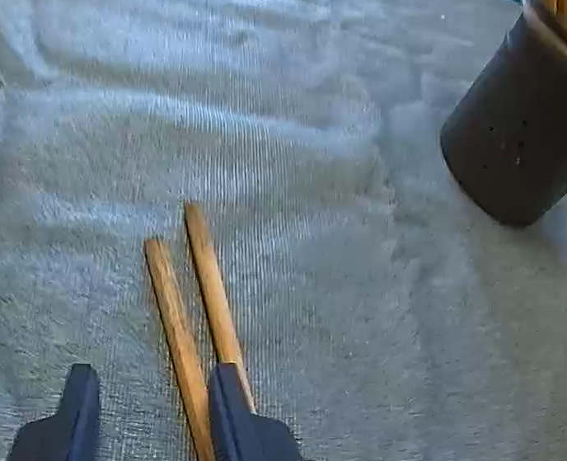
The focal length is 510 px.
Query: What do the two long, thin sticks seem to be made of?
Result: They seem to be made of wood.
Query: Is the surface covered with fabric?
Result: Yes, a cloth covers the surface.
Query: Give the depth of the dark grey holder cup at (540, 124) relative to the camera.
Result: Looks like 8.1 inches.
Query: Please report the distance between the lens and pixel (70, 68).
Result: Its depth is about 8.0 inches.
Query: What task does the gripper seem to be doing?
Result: It seems to be picking up sticks, perhaps to put them in a cup.
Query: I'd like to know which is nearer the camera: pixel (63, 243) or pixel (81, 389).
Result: Pixel (81, 389), by the look of it.
